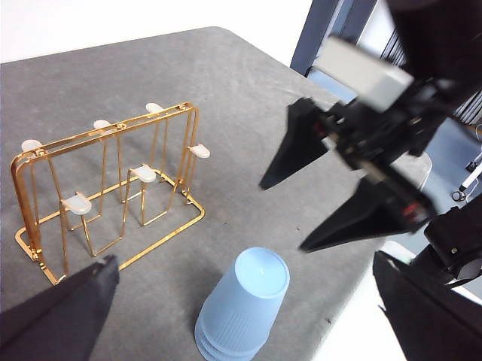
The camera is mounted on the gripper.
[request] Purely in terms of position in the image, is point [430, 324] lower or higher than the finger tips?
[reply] lower
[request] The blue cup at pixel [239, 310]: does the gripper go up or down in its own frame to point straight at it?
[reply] down
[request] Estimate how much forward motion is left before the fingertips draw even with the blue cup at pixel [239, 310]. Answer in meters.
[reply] 0.165
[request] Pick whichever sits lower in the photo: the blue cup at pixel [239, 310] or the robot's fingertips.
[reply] the blue cup at pixel [239, 310]
